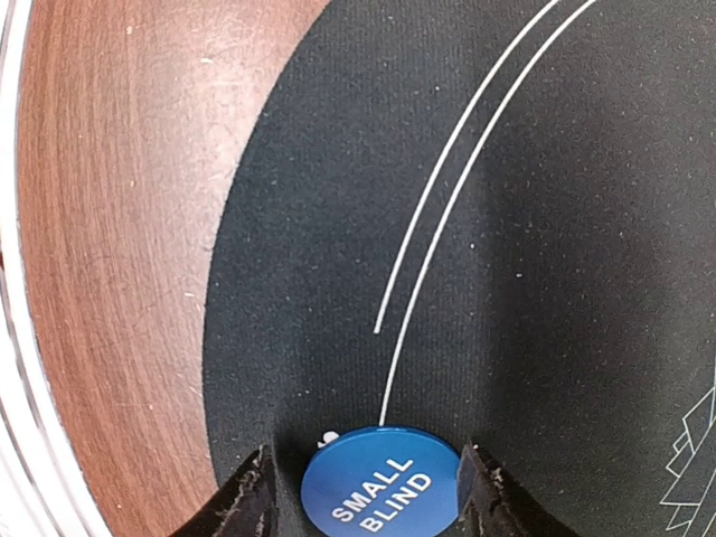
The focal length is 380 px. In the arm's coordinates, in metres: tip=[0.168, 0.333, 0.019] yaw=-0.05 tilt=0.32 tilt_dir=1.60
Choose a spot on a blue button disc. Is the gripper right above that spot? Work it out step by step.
Blue button disc: at (384, 481)
Spot straight below the gripper: (369, 464)
Offset right in the image ≈ 0.004 m
Offset up in the image ≈ -0.007 m
Image right, in the arm's axes = (cos(yaw), sin(yaw)) = (cos(-0.05), sin(-0.05)) = (0.999, -0.050)
Image up, in the arm's axes = (-sin(yaw), cos(yaw)) = (0.050, 0.999)
Move = offset right × image right + offset up × image up = 0.004 × (0.999, -0.050) + (-0.007) × (0.050, 0.999) = (0.004, -0.007) m
Target = tip + move = (0.168, 0.333) + (0.004, -0.007) = (0.172, 0.326) m
Distance to move = √(0.004² + (-0.007)²) = 0.008 m
Lined up (within 0.02 m)? 0.008 < 0.02, so yes
